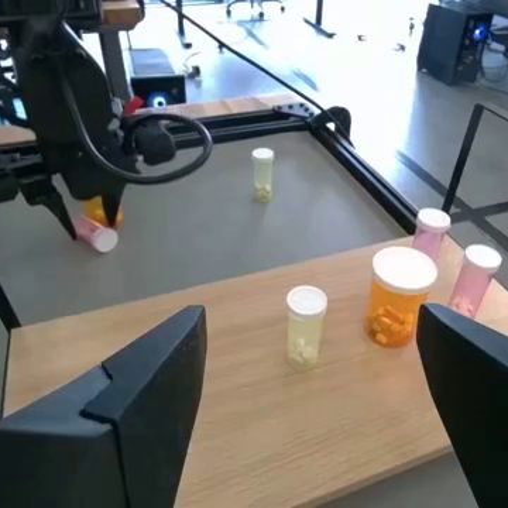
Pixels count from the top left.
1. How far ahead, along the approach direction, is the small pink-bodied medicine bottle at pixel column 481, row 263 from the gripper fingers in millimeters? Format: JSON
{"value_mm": 213}
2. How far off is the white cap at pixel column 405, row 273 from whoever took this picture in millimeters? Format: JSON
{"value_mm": 316}
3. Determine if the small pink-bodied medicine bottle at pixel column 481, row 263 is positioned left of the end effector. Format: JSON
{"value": false}
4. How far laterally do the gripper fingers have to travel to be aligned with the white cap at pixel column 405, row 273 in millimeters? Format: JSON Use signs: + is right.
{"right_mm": 77}
